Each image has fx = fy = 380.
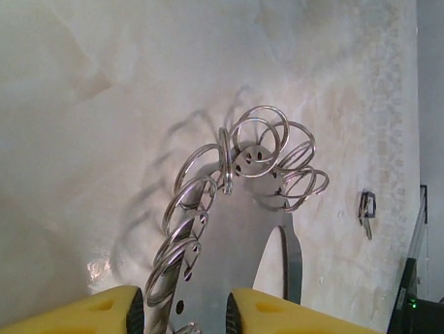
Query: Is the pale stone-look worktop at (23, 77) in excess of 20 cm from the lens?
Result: no
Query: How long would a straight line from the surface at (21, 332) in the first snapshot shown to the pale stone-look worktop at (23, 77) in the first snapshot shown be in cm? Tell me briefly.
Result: About 5.0 cm.
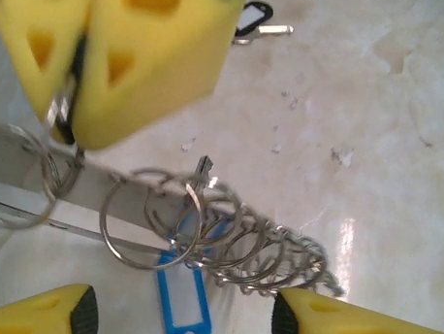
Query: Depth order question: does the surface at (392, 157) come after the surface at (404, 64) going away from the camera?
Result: no
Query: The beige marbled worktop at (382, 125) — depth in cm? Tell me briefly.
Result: Around 26.2 cm.
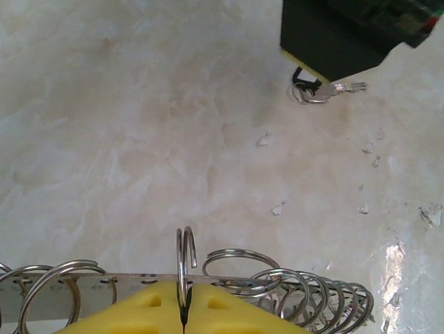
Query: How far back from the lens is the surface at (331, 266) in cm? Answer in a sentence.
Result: The depth is 23.0 cm.
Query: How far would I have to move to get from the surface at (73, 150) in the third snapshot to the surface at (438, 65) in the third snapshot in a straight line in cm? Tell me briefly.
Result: Somewhere around 29.1 cm.
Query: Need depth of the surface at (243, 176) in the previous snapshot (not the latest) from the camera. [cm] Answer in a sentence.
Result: It's about 22.6 cm away.
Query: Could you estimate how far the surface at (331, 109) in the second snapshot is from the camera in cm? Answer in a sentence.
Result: Its depth is about 26.1 cm.
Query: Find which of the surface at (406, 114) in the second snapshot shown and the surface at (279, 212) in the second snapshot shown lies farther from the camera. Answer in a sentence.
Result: The surface at (406, 114) in the second snapshot shown is the more distant one.
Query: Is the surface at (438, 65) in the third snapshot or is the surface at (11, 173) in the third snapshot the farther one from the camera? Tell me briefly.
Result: The surface at (438, 65) in the third snapshot, I'd say.
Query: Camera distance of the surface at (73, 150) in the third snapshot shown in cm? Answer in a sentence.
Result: The camera is 25.4 cm from the surface at (73, 150) in the third snapshot shown.
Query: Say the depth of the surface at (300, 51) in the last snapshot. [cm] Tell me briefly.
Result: Estimated at 21.7 cm.
